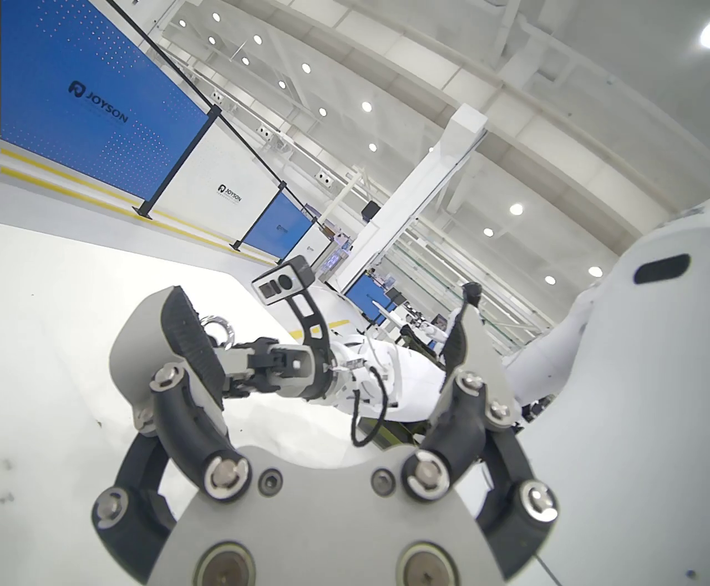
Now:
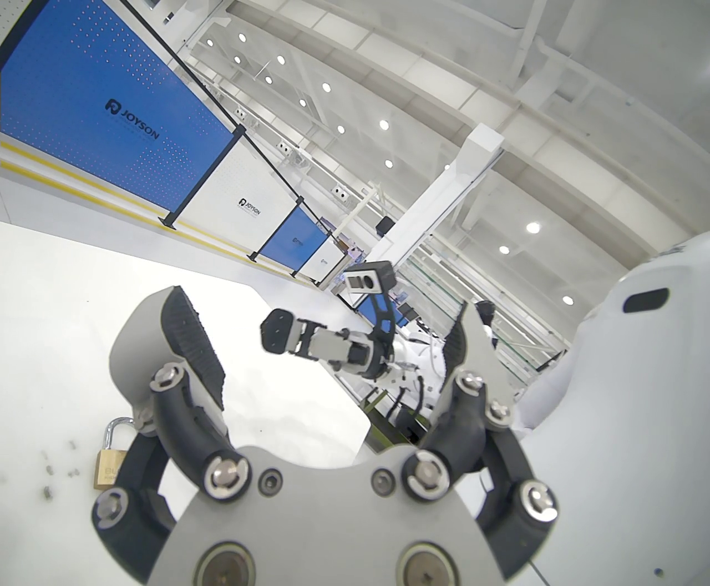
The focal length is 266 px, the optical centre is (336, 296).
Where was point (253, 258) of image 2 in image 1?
[236, 247]
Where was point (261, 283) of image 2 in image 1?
[246, 273]
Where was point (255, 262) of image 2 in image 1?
[238, 251]
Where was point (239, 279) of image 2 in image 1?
[222, 269]
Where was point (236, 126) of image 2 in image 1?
[211, 107]
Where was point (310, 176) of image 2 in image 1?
[293, 161]
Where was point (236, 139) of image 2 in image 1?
[211, 120]
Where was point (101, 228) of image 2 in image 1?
[70, 220]
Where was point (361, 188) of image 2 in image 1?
[346, 172]
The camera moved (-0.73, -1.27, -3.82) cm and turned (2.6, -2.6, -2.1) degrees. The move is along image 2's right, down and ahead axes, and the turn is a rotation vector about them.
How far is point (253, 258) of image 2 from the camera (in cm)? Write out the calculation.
Same point in image 1: (236, 247)
Lens distortion: small
Without the rotation = (236, 247) rotated by (-2.6, 2.6, 2.1) degrees = (252, 257)
Shift in x = 252 − 253 = -1 px, too small to triangulate
Depth by eye ≈ 373.4 cm
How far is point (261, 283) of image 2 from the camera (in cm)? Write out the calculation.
Same point in image 1: (246, 273)
Lens distortion: small
Without the rotation = (246, 273) rotated by (-2.6, 2.6, 2.1) degrees = (260, 282)
Shift in x = 260 − 261 = -1 px, too small to triangulate
Depth by eye ≈ 320.3 cm
